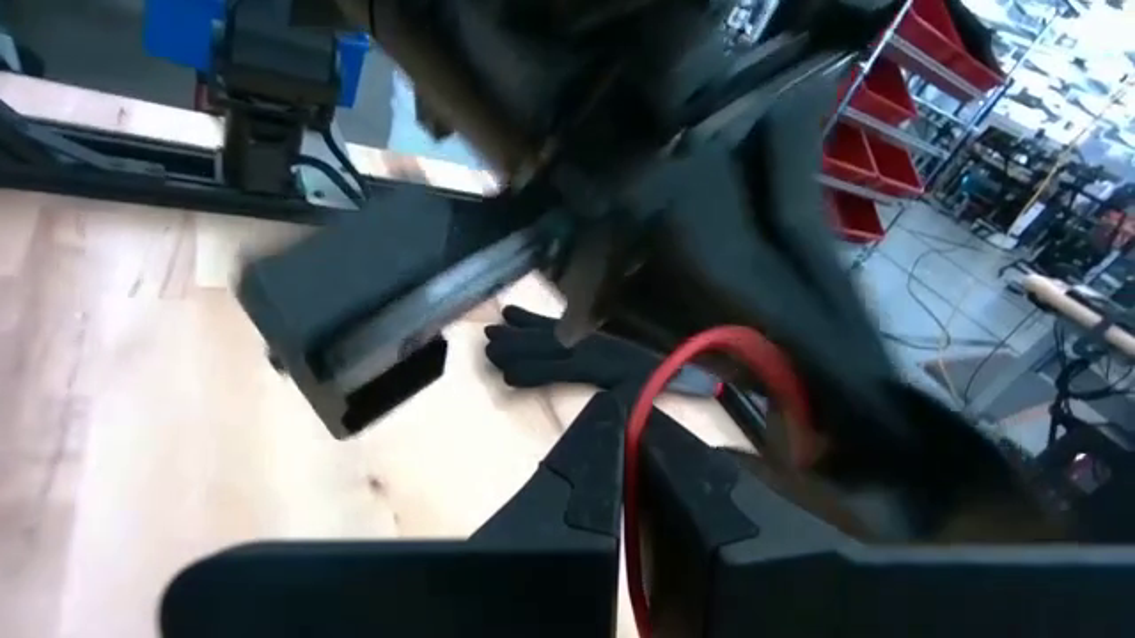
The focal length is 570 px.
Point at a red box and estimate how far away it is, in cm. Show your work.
Position in the image: (848, 165)
Opposite edges: (845, 181), (861, 132)
Size in the image = sqrt((861 - 845)^2 + (181 - 132)^2) = 52 px
Real size ≈ 26.4 cm
Depth = focal length * real size / size in the image = 570 * 26.4 / 52 = 289.4 cm
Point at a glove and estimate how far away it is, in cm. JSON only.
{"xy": [605, 362], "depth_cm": 47.7}
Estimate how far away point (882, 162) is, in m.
3.14
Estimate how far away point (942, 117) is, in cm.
324.3
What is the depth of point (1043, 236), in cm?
438.4
